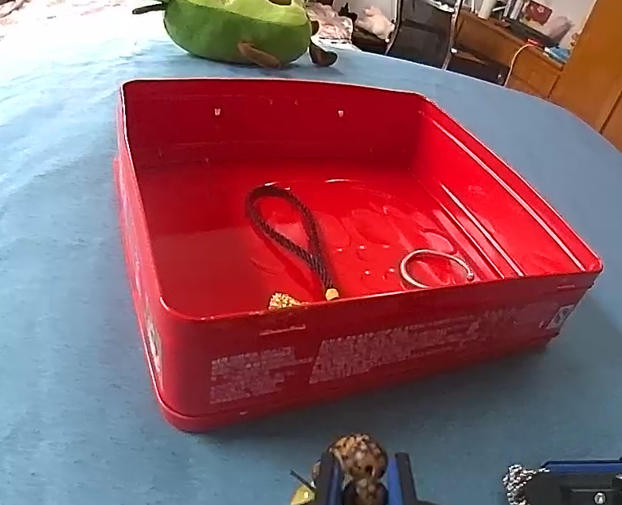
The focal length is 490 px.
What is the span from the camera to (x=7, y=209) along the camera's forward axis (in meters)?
0.282

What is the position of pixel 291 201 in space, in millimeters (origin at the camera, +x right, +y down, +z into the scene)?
(-14, -37, 348)

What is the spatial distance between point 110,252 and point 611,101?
2.113 metres

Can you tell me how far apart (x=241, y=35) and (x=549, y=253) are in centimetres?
42.1

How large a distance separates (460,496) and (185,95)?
1.000ft

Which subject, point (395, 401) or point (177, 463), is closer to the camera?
point (177, 463)

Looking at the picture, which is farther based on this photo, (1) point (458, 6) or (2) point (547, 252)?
(1) point (458, 6)

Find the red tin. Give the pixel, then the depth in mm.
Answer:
(361, 355), 205 mm

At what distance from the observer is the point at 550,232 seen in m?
0.297

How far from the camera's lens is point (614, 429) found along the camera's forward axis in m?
0.247

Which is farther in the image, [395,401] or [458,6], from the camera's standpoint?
[458,6]

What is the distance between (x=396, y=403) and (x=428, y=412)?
0.057 feet

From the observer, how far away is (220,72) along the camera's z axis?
1.743 feet

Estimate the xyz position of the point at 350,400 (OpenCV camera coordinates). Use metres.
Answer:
(0.019, 0.070, 0.226)

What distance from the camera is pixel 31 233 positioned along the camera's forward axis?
26.8cm

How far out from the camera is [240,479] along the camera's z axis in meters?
0.182

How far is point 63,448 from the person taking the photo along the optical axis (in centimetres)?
17.3

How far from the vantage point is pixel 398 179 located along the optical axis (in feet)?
1.364
